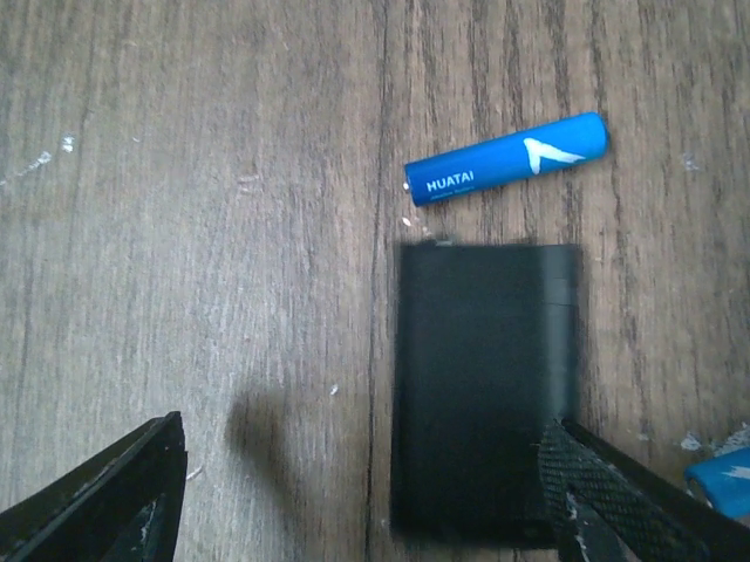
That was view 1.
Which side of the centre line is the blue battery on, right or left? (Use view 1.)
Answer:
right
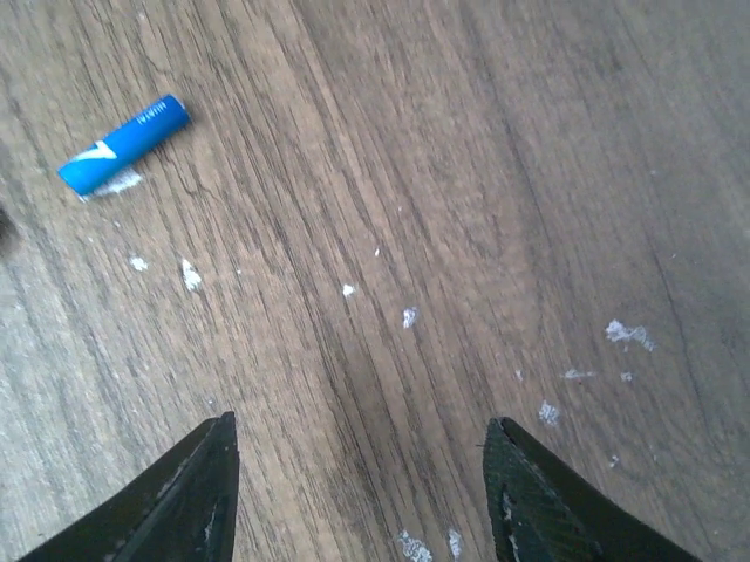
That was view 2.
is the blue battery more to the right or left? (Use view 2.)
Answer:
left
